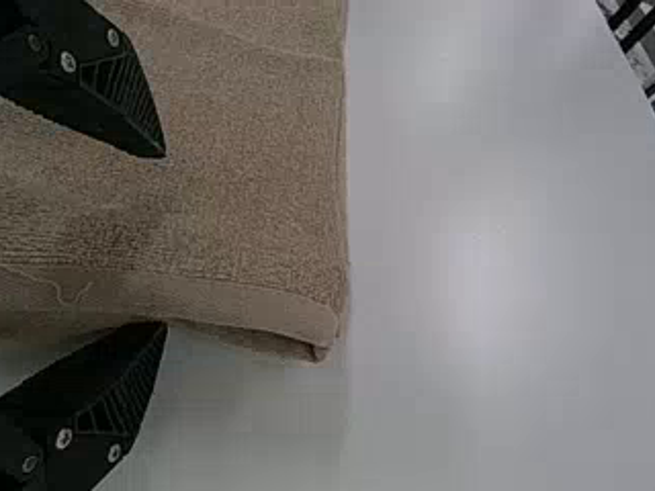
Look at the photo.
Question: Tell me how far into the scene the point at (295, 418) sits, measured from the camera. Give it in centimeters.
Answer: 18.3 cm

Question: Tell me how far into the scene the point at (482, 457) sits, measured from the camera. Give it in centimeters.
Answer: 20.3 cm

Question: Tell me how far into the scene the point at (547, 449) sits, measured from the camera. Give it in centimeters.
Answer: 21.7 cm

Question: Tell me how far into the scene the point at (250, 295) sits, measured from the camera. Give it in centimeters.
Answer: 17.9 cm

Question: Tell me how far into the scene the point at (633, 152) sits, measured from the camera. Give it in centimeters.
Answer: 42.4 cm

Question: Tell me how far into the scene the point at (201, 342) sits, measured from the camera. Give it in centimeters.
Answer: 18.6 cm

